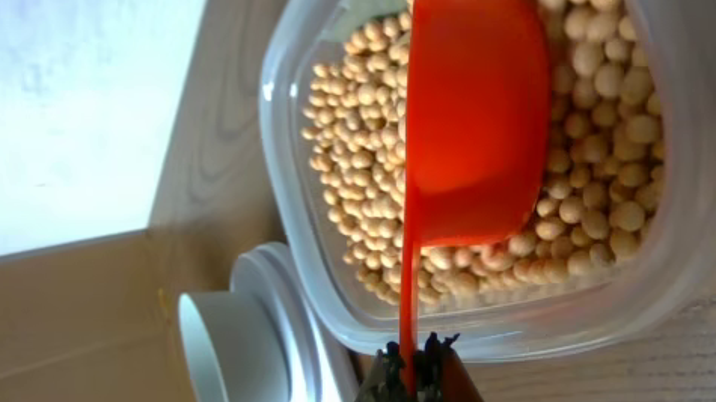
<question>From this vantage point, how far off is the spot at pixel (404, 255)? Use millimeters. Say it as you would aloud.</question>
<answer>Ninety-nine millimetres</answer>
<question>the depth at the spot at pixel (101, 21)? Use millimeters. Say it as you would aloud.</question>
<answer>Four hundred sixty-five millimetres</answer>
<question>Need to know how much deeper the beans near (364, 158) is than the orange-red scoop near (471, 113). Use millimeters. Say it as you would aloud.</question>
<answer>Seventy-seven millimetres</answer>
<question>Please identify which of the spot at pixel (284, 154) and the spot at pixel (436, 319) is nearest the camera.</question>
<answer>The spot at pixel (436, 319)</answer>
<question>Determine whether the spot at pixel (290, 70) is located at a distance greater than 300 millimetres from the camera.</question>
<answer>No</answer>
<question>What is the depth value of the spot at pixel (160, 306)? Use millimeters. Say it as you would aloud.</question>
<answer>One thousand one hundred fourteen millimetres</answer>
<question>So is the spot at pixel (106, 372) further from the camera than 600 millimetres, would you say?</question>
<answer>Yes</answer>
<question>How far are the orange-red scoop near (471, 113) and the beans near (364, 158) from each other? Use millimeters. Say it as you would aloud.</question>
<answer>Eighty millimetres</answer>
